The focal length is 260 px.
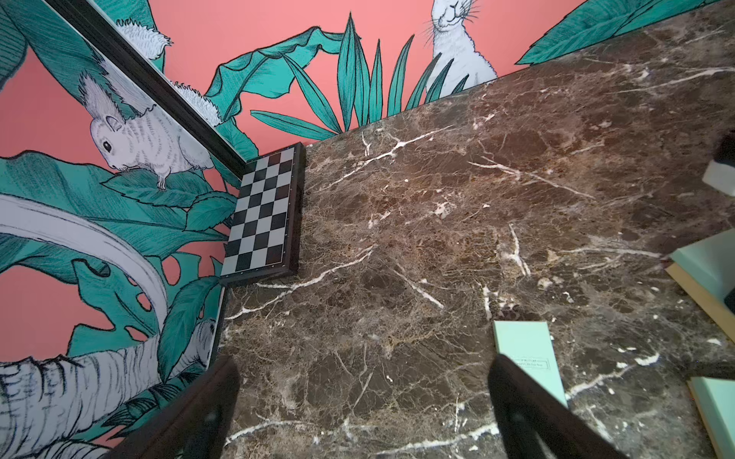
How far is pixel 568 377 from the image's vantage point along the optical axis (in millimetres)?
269

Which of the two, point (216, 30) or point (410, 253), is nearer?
point (410, 253)

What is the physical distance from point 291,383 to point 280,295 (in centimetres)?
12.8

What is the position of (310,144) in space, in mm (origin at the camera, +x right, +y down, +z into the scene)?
(-122, -178, 624)

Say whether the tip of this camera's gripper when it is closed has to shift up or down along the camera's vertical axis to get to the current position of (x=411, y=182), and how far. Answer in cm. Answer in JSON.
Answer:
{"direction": "up", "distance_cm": 11.7}

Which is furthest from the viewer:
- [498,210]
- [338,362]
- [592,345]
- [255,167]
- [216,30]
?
[255,167]

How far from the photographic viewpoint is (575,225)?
0.33 m

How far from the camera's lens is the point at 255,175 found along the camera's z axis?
569mm

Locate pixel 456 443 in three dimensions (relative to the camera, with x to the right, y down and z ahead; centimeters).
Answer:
(10.2, 22.1, 27.5)

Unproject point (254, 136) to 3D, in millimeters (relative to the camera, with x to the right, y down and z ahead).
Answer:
(-248, -189, 605)

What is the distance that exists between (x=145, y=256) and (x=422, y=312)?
0.44m

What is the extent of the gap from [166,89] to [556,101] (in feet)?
2.33

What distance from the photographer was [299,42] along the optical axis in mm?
462

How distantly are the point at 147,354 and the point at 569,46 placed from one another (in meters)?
0.87

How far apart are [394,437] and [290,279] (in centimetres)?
26.1

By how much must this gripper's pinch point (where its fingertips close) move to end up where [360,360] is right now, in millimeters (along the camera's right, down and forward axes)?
(-1, 123, 252)

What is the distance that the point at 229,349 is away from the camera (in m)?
0.42

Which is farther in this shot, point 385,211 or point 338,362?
point 385,211

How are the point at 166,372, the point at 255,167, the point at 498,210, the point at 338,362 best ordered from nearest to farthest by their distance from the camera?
the point at 338,362 < the point at 498,210 < the point at 166,372 < the point at 255,167

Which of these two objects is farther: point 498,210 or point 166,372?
point 166,372

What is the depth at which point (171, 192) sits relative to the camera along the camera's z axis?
1.587 feet

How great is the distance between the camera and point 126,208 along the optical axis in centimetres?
40.4

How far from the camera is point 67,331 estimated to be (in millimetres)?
310

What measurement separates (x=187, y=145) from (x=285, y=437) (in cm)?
53.6

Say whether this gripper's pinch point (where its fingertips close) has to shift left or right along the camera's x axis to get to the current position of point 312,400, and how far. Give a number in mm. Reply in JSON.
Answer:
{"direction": "left", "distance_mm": 64}

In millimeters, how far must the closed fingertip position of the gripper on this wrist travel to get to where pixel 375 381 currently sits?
272

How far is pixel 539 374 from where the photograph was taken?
0.840ft
